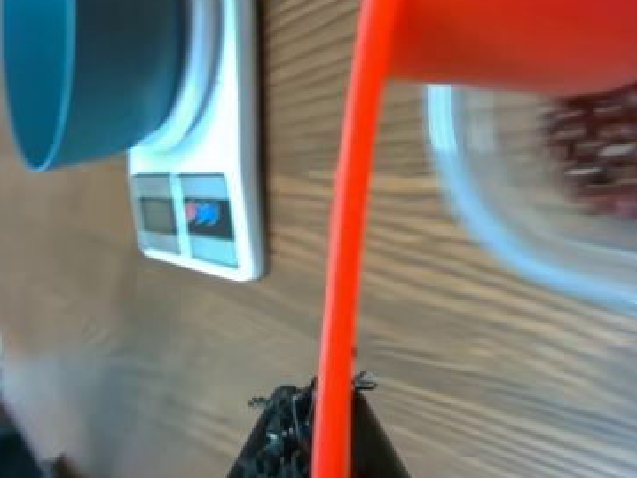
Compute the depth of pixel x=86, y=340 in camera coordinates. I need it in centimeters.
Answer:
61.3
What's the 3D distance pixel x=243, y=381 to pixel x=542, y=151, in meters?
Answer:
0.265
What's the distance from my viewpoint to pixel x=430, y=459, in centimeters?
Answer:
24.5
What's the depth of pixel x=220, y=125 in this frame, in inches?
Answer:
12.5
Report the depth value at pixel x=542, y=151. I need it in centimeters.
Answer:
14.4
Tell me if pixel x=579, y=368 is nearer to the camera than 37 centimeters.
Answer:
Yes.
